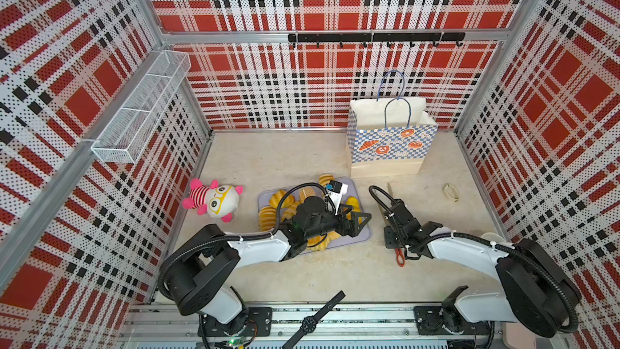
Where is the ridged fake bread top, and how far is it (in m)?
(325, 179), 1.008 m
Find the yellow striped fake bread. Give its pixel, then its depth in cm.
(353, 201), 95.1 cm
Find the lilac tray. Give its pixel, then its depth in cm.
(309, 206), 65.8 cm
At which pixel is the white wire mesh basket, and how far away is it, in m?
(123, 139), 0.692 m
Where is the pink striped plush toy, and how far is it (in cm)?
(216, 199), 91.8 cm
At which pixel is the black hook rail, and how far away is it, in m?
(340, 38), 0.899 m
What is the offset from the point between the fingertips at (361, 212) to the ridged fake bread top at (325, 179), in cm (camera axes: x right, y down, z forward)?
-10.6, -8.1, 20.1
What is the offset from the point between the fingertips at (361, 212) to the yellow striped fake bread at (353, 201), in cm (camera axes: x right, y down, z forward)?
-0.8, -1.0, 14.4
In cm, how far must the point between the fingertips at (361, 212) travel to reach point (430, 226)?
21.3
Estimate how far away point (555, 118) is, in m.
0.759
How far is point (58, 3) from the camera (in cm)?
57.7
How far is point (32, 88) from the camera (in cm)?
52.3
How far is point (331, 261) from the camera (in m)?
0.858
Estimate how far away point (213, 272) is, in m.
0.442
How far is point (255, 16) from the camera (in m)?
0.875
